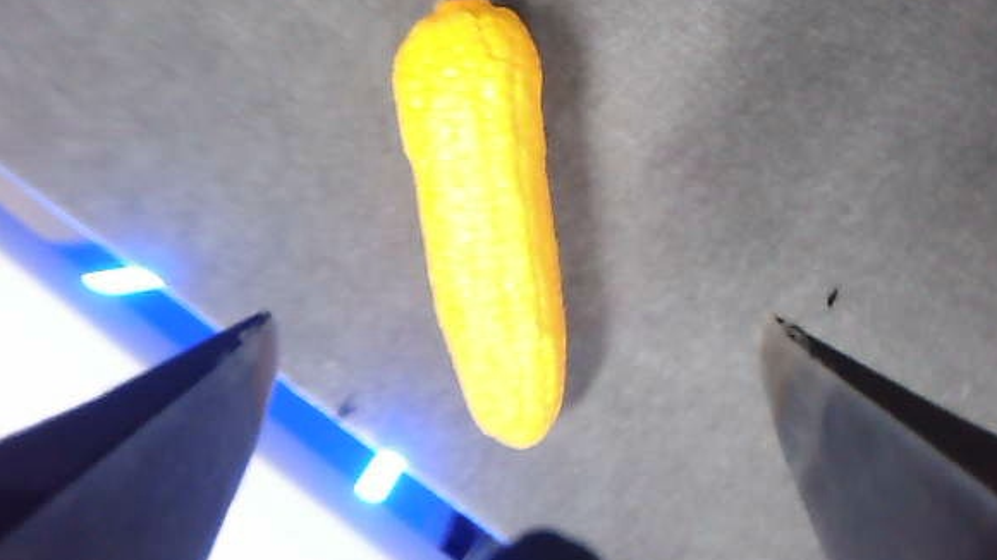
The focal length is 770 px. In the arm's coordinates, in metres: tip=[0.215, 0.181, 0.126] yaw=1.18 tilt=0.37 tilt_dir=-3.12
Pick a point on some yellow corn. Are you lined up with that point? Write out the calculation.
Yellow corn: at (468, 71)
Spot straight below the gripper: (586, 253)
Error right in the picture ≈ -0.031 m
Error up in the picture ≈ 0.055 m
Picture right, in the arm's axes = (cos(yaw), sin(yaw)) = (cos(1.18), sin(1.18)) = (0.381, 0.925)
Picture up, in the arm's axes = (-sin(yaw), cos(yaw)) = (-0.925, 0.381)
Move = error right × picture right + error up × picture up = -0.031 × (0.381, 0.925) + 0.055 × (-0.925, 0.381) = (-0.063, -0.008) m
Goal = tip + move = (0.215, 0.181) + (-0.063, -0.008) = (0.152, 0.173) m
Distance to move = √((-0.063)² + (-0.008)²) = 0.064 m
Lined up (within 0.02 m)? 0.064 ≥ 0.02, so no
